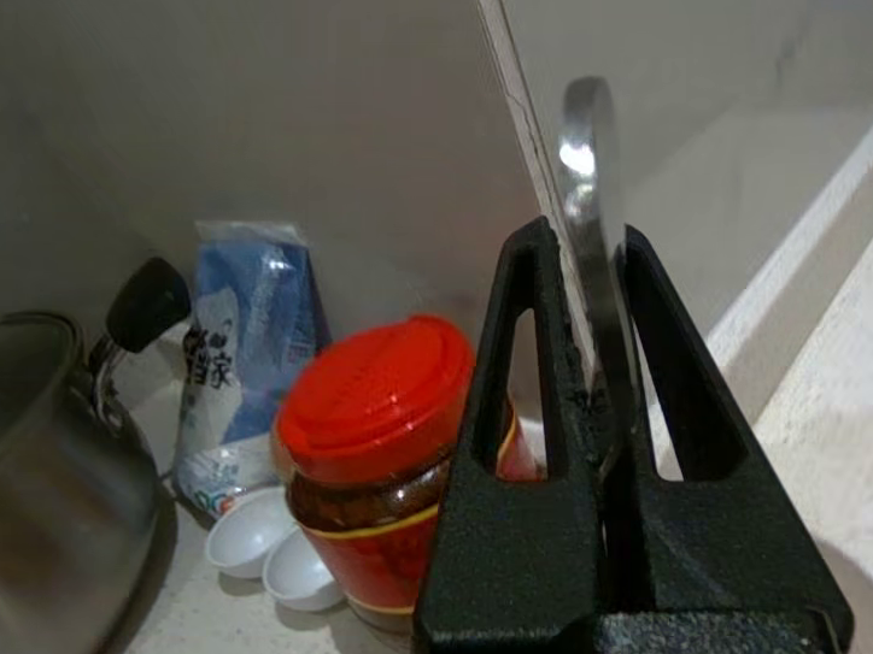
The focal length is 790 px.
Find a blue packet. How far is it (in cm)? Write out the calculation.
Position in the image: (250, 333)
Endpoints: (240, 497), (271, 224)
Apparent size = √((271 − 240)² + (497 − 224)²) = 275 px
Physical size ≈ 14.3 cm
Depth = focal length × physical size ÷ apparent size = 790 × 14.3 ÷ 275 = 41.1 cm
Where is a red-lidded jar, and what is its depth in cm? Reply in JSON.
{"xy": [370, 429], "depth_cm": 25.1}
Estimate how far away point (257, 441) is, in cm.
40.6
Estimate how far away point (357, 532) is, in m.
0.256
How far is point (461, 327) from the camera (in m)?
0.341
